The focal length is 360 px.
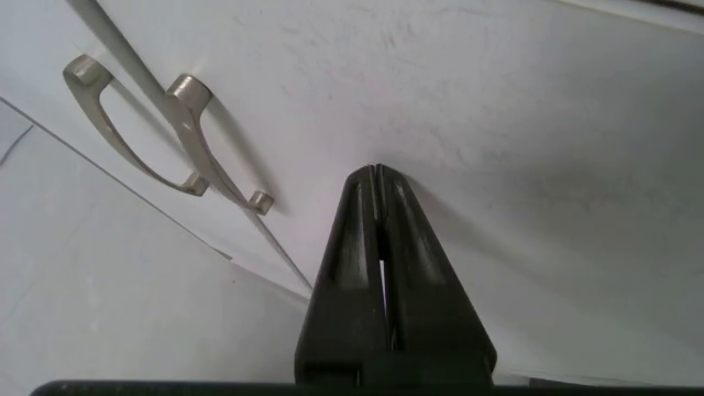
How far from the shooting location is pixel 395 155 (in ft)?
0.64

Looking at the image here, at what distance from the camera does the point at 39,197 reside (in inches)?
40.55

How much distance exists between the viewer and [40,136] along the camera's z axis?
1.12 metres

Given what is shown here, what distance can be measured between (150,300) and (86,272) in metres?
0.20

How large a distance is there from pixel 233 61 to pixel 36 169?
1.25 meters

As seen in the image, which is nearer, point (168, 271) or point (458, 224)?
point (458, 224)

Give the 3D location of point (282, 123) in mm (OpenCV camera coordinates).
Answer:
(-40, -43, 217)

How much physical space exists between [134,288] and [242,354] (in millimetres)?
329

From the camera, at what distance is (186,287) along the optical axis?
0.88m

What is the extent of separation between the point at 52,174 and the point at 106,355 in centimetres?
58.1

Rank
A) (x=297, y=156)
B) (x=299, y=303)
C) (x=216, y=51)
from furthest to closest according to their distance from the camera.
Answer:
(x=299, y=303) > (x=297, y=156) > (x=216, y=51)

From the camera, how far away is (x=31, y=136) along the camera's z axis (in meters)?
1.13

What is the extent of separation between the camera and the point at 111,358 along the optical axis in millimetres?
831

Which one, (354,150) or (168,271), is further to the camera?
(168,271)

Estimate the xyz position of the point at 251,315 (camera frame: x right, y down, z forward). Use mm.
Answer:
(-226, 281, 833)

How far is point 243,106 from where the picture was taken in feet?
0.69

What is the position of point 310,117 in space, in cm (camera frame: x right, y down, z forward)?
(-2.1, -4.3, 20.1)

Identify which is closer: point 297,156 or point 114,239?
point 297,156

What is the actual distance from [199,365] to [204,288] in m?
0.17

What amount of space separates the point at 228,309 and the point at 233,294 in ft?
0.12

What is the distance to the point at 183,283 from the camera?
34.73 inches

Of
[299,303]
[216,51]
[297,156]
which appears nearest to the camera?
[216,51]

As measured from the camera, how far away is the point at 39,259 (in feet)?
3.10
